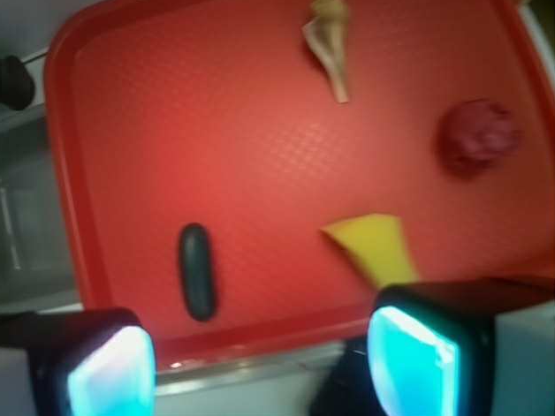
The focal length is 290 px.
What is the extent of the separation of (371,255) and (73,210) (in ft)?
0.761

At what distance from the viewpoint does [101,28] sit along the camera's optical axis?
24.6cm

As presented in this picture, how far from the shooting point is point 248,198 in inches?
9.19

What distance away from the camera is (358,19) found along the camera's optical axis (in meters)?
0.236

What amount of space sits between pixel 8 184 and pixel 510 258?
44.5 centimetres

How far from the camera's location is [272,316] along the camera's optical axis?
0.227 metres

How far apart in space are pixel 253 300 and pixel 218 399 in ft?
0.290

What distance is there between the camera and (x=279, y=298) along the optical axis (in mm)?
227

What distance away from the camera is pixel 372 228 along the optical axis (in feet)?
0.655

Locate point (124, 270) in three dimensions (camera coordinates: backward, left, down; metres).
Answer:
(-0.234, 0.128, 0.053)

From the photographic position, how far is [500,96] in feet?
0.739

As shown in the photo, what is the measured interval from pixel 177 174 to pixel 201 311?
11.1cm

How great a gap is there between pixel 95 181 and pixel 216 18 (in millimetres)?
175

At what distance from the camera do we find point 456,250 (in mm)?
221

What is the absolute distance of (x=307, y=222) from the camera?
0.229 meters

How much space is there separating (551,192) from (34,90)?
463mm

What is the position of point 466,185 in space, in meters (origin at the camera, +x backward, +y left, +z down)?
(-0.223, -0.145, -0.017)

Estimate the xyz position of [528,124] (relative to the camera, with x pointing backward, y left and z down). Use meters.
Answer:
(-0.222, -0.201, -0.067)
